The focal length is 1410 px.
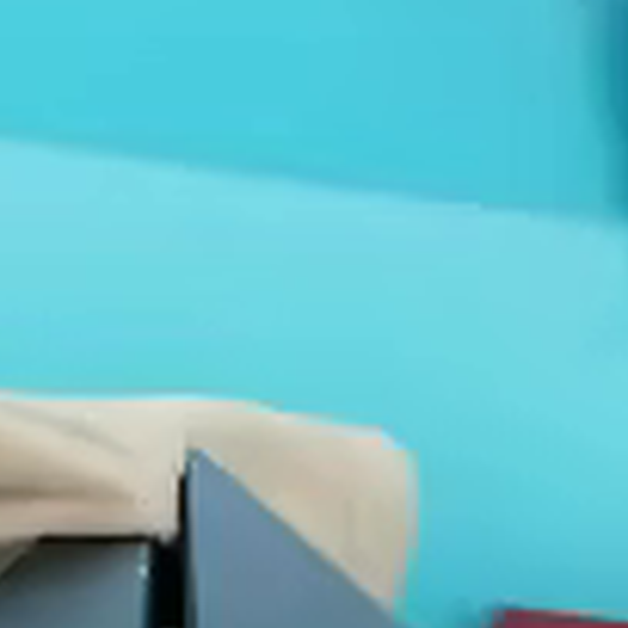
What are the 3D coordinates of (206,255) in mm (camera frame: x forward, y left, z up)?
(418, 32, 17)

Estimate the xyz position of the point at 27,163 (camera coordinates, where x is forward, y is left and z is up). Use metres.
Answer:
(0.423, 0.087, 0.046)

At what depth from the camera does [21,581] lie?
126 millimetres

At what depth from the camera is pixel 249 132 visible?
17.49 inches

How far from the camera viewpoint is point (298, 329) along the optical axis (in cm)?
41.2

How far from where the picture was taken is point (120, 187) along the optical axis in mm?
425

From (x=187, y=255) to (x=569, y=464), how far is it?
0.400ft

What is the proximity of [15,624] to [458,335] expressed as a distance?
12.24 inches

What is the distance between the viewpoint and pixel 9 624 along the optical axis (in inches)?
4.60

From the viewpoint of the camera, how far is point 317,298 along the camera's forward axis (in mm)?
418

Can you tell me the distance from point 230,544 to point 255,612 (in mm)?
16

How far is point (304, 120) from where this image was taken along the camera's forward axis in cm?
45.0

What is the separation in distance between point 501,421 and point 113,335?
0.365ft

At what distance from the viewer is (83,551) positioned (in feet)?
0.440

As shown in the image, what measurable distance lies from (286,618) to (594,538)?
285mm

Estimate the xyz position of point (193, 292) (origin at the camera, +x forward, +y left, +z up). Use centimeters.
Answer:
(41.1, 3.5, 0.6)

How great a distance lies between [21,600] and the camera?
0.122 metres
